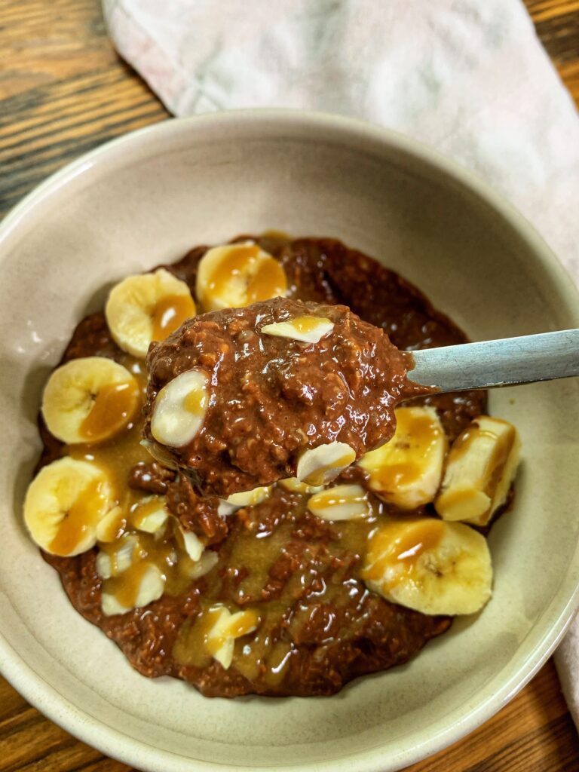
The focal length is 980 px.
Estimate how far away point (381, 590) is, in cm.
29.6
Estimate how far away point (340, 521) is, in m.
0.306
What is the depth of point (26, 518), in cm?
29.9
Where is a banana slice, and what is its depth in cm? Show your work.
Location: (429, 566)
Edge pixels: (367, 552), (491, 578)
Size in pixels = √((491 − 367)² + (578 − 552)²) = 127 px
True size ≈ 3.8 cm
Distance from the camera = focal length × true size ÷ size in pixels = 980 × 3.8 ÷ 127 = 29.3 cm
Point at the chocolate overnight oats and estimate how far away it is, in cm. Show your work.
Location: (252, 506)
Edge pixels: (52, 375), (488, 579)
Size in pixels = √((488 − 52)² + (579 − 375)²) = 481 px
True size ≈ 14.8 cm
Distance from the camera = focal length × true size ÷ size in pixels = 980 × 14.8 ÷ 481 = 30.2 cm
